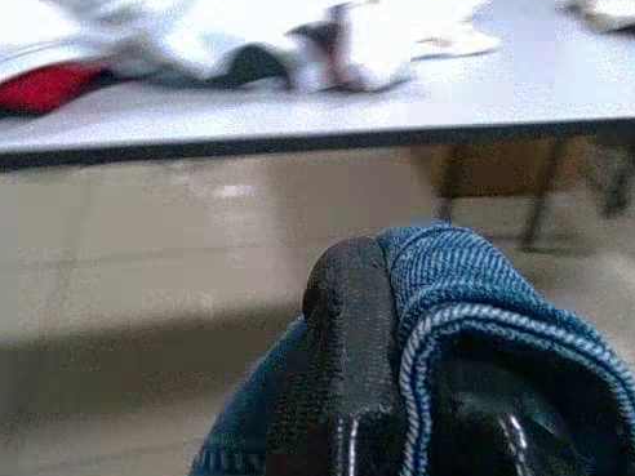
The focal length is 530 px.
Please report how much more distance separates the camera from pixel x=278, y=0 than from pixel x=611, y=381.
0.358 m
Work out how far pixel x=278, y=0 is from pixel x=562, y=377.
0.416 m
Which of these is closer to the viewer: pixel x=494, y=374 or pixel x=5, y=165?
pixel x=494, y=374
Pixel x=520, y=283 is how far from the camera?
0.070 m
